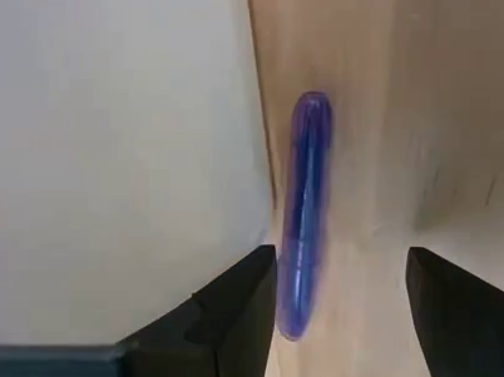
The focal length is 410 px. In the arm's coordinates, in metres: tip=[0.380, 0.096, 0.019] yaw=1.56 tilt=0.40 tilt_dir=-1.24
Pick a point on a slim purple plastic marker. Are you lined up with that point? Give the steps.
Slim purple plastic marker: pixel (302, 213)
Spot straight below the gripper: (365, 239)
Error right in the picture ≈ -0.018 m
Error up in the picture ≈ 0.008 m
Picture right, in the arm's axes = (cos(yaw), sin(yaw)) = (cos(1.56), sin(1.56)) = (0.011, 1.000)
Picture up, in the arm's axes = (-sin(yaw), cos(yaw)) = (-1.000, 0.011)
Move = error right · picture right + error up · picture up = -0.018 · (0.011, 1.000) + 0.008 · (-1.000, 0.011) = (-0.008, -0.018) m
Target = tip + move = (0.380, 0.096) + (-0.008, -0.018) = (0.372, 0.078) m
Distance to move = √((-0.008)² + (-0.018)²) = 0.01970 m
Lined up (within 0.02 m)? 0.01970 < 0.02, so yes
